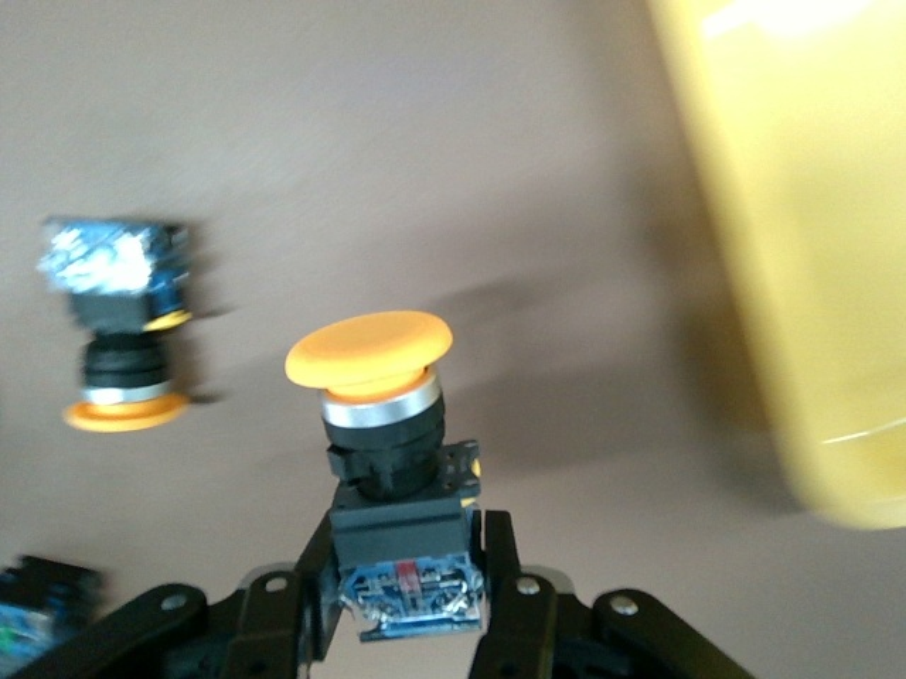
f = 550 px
The longest side of the yellow button at (365,360) is approximately 1.5 inches.
From the viewpoint of this photo, the yellow button at (365,360) is 4.7 inches away.
